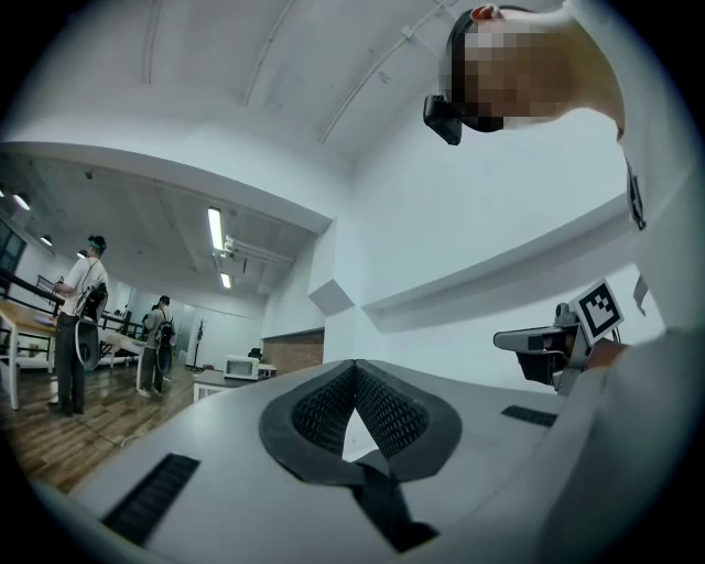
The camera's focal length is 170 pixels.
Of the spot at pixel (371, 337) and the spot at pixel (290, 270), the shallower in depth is the spot at pixel (371, 337).
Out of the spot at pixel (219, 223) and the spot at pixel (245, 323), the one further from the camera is the spot at pixel (245, 323).
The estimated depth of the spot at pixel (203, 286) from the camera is four hundred eighty-five centimetres.
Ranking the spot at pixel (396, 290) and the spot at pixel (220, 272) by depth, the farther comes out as the spot at pixel (220, 272).
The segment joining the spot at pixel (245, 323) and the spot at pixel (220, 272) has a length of two hundred forty centimetres.
